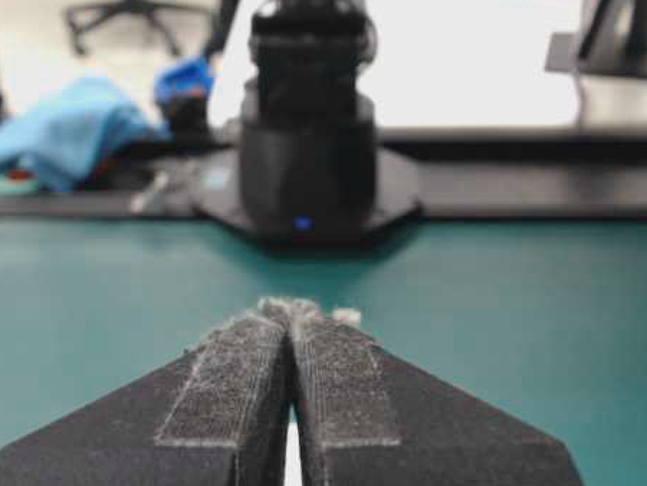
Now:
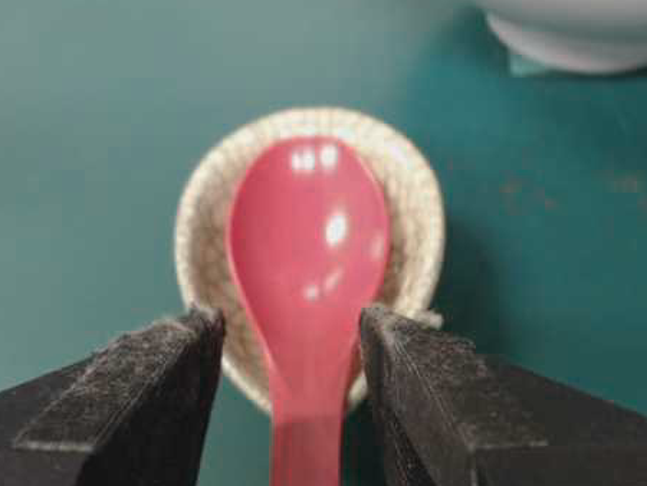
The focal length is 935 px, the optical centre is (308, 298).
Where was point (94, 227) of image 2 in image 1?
out of view
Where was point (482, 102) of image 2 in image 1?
out of view
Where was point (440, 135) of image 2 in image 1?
out of view
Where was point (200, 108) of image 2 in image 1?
out of view
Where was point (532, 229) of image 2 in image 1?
out of view
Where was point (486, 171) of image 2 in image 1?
out of view
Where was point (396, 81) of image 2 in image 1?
out of view
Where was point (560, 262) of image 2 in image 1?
out of view
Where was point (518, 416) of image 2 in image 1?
on the gripper
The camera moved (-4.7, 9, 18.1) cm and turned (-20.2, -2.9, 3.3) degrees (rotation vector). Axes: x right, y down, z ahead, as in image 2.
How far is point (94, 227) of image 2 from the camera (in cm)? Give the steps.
Match in image 1: out of view, so can't triangulate
Depth: about 25.8 cm
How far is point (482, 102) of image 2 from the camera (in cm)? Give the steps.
Match in image 1: out of view, so can't triangulate
Depth: about 27.9 cm
